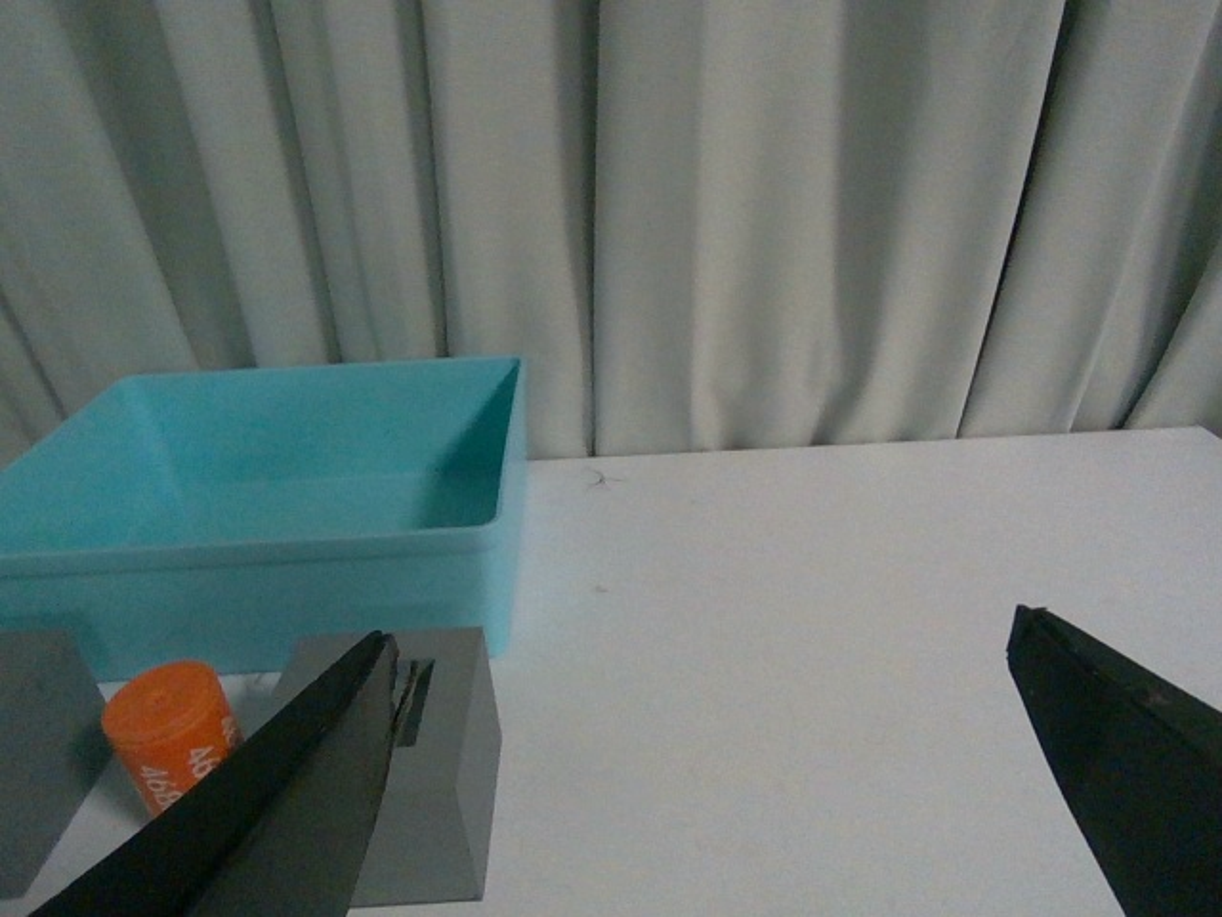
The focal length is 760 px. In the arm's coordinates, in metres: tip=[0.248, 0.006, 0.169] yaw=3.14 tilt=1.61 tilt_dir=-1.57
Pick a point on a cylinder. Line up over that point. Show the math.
Cylinder: at (168, 755)
Spot straight below the gripper: below the picture
Error right in the picture ≈ -0.205 m
Error up in the picture ≈ 0.151 m
Picture right, in the arm's axes = (cos(yaw), sin(yaw)) = (cos(3.14), sin(3.14)) = (-1.000, 0.002)
Picture up, in the arm's axes = (-sin(yaw), cos(yaw)) = (-0.002, -1.000)
Move = error right · picture right + error up · picture up = -0.205 · (-1.000, 0.002) + 0.151 · (-0.002, -1.000) = (0.205, -0.151) m
Target = tip + move = (0.248, 0.006) + (0.205, -0.151) = (0.453, -0.145) m
Length of the move = √(0.205² + (-0.151)²) = 0.255 m
Lined up before moving (within 0.02 m)? 0.255 ≥ 0.02, so no
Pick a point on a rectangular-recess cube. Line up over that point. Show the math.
Rectangular-recess cube: at (436, 774)
Spot straight below the gripper: below the picture
Error right in the picture ≈ -0.083 m
Error up in the picture ≈ 0.129 m
Picture right, in the arm's axes = (cos(yaw), sin(yaw)) = (cos(3.14), sin(3.14)) = (-1.000, 0.002)
Picture up, in the arm's axes = (-sin(yaw), cos(yaw)) = (-0.002, -1.000)
Move = error right · picture right + error up · picture up = -0.083 · (-1.000, 0.002) + 0.129 · (-0.002, -1.000) = (0.083, -0.129) m
Target = tip + move = (0.248, 0.006) + (0.083, -0.129) = (0.331, -0.123) m
Length of the move = √(0.083² + (-0.129)²) = 0.153 m
Lined up before moving (within 0.02 m)? 0.153 ≥ 0.02, so no
